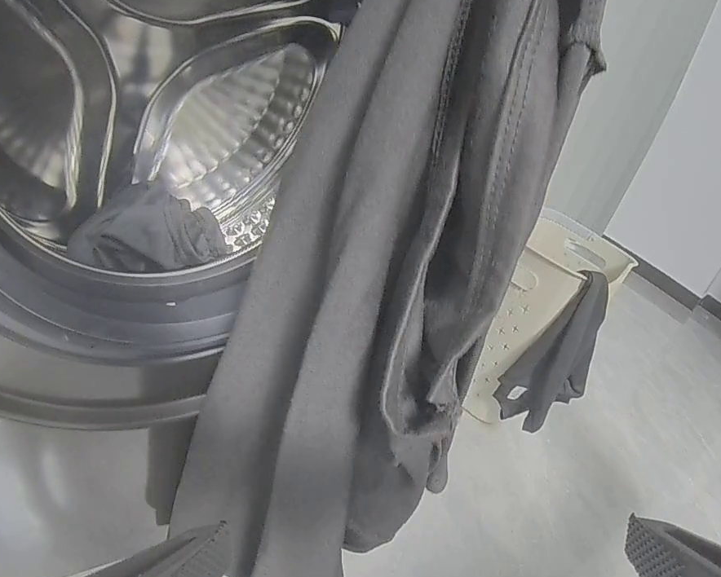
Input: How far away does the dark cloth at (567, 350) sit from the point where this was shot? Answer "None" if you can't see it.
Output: Approx. 23.2 inches
